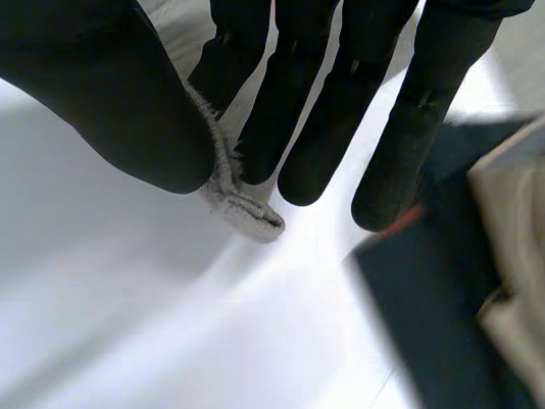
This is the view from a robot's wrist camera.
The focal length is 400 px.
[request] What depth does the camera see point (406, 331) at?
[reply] Around 26.3 centimetres.
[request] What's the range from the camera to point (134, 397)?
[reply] Around 18.3 centimetres.
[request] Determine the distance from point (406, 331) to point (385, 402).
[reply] Around 5.0 centimetres.
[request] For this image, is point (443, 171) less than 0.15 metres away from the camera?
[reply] Nope.
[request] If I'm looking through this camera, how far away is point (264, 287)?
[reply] Around 22.6 centimetres.
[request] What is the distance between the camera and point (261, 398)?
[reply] Around 21.9 centimetres.
